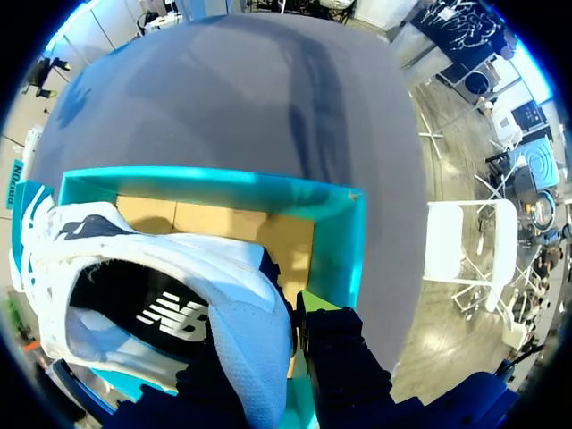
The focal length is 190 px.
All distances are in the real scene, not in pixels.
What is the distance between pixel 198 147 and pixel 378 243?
1.100 ft

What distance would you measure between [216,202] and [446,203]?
103.0 centimetres

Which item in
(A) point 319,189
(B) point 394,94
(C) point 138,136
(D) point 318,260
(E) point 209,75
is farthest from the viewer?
(B) point 394,94

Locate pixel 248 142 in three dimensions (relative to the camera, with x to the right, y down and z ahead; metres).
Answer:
(-0.058, -0.121, 0.278)

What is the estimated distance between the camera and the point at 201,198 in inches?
8.63

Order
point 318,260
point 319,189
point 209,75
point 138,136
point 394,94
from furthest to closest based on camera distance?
point 394,94, point 209,75, point 138,136, point 318,260, point 319,189

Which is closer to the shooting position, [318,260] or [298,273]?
[318,260]

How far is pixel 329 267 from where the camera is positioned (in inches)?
7.38

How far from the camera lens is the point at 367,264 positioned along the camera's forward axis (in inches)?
11.00

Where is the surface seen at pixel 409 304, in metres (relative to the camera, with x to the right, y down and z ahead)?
(0.243, 0.166, 0.281)

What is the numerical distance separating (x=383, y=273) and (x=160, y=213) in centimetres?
38.0

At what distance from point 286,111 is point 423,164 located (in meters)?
0.299

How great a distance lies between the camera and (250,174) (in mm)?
132

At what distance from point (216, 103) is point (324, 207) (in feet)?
0.902

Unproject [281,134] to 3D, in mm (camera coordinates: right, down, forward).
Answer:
(-6, -136, 284)

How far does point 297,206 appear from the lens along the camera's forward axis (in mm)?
197

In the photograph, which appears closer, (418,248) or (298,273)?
(298,273)

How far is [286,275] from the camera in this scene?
0.262m

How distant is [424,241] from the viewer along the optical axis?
11.58 inches

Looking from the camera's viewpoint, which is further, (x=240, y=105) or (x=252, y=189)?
(x=240, y=105)

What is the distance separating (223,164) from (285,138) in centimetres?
10.5

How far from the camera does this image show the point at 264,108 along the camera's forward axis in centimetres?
28.6

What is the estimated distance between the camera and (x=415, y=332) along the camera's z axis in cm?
106.1
